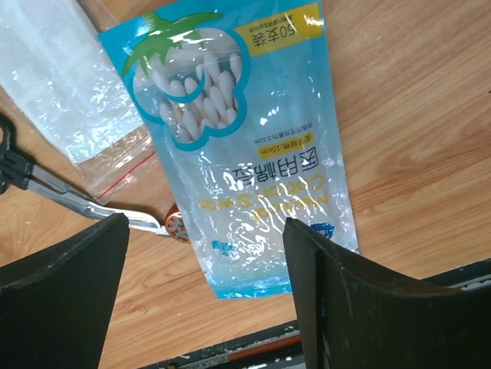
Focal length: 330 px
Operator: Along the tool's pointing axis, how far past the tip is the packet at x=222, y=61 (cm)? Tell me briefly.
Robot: Around 4.8 cm to go.
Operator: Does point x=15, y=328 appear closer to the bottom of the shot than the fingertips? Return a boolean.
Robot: True.
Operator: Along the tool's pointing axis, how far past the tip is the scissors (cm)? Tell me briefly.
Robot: Around 5.8 cm to go.
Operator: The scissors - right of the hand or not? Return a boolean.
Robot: False
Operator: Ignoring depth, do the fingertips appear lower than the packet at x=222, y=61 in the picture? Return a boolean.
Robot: True.
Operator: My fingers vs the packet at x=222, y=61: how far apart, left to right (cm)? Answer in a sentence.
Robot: My estimate is 0.8 cm right.
